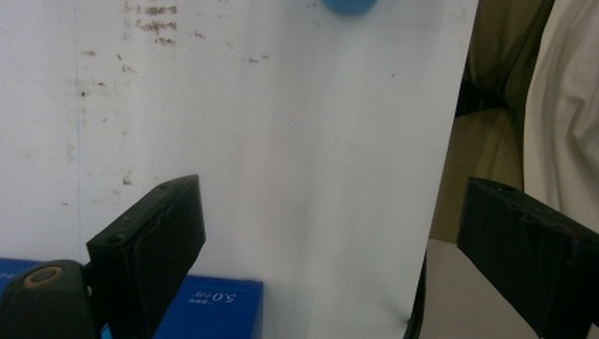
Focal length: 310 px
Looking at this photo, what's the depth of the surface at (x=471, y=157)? 358 mm
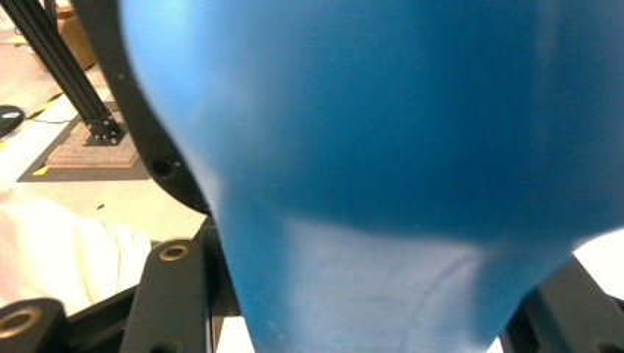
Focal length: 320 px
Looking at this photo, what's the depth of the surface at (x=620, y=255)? 266 mm
